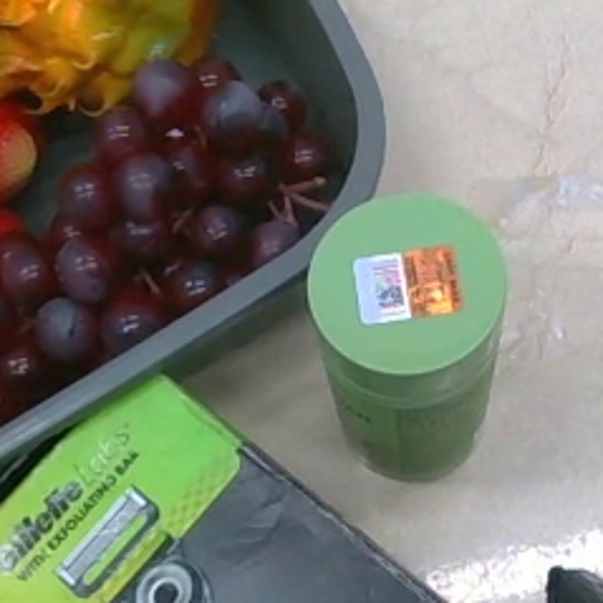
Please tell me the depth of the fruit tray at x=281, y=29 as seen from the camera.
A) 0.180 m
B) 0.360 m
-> B)
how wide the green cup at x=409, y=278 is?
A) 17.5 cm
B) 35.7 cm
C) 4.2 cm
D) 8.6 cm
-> C)
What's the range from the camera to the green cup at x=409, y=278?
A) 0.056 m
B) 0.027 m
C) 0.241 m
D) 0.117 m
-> C)
